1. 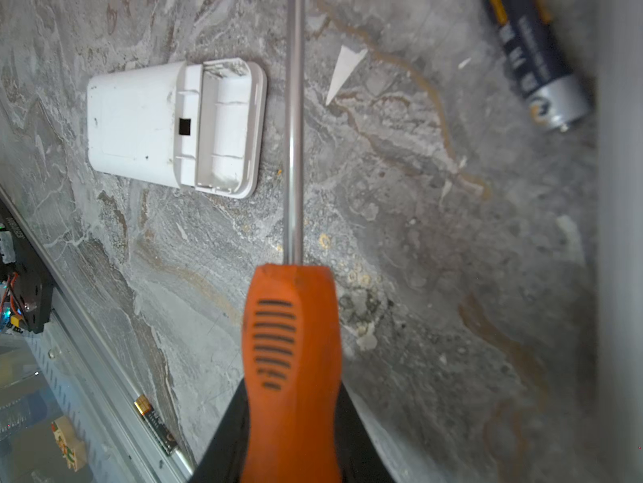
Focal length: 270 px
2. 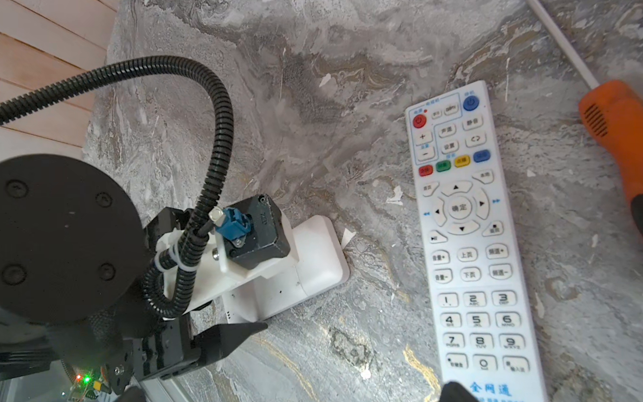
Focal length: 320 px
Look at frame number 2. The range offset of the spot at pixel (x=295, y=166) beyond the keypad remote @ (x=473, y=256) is 103 mm.
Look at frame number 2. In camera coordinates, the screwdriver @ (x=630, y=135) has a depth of 169 mm.
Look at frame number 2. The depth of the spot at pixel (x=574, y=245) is 188 mm.
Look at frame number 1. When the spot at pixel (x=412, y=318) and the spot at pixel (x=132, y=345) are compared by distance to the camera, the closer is the spot at pixel (x=412, y=318).
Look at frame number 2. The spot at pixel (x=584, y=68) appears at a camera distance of 192 mm.
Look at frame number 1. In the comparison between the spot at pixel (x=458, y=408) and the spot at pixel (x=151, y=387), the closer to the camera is the spot at pixel (x=458, y=408).
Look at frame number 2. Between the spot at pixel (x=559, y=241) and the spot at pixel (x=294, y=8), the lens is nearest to the spot at pixel (x=559, y=241).
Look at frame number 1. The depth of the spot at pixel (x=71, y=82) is 182 mm.
